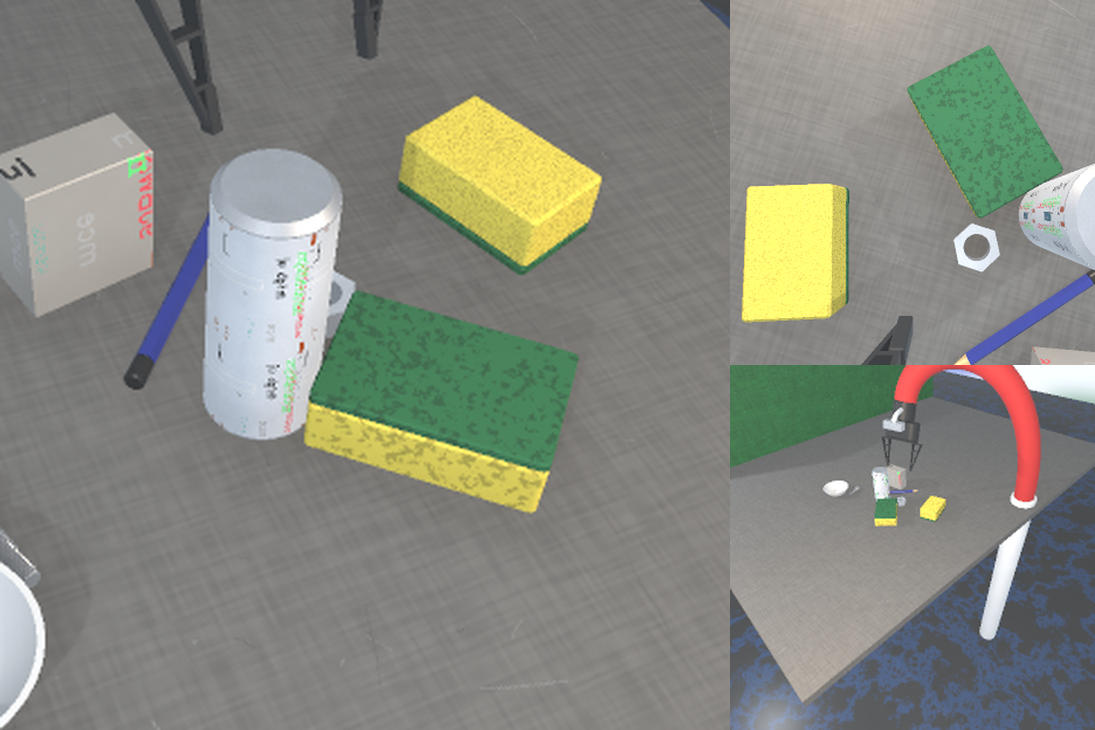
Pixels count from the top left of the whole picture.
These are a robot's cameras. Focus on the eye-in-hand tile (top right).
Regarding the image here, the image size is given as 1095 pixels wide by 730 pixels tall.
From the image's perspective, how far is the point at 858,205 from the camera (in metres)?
0.290

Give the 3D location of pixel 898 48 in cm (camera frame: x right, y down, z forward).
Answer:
(-1.1, -11.6, 29.8)

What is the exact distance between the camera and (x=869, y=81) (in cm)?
29.9

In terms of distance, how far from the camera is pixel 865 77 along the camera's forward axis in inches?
11.80

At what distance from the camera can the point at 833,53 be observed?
1.003 ft

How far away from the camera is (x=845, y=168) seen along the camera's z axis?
11.61 inches

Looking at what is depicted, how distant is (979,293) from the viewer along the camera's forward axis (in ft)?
0.884

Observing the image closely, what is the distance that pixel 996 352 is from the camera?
0.264m

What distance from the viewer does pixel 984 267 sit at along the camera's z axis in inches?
10.01
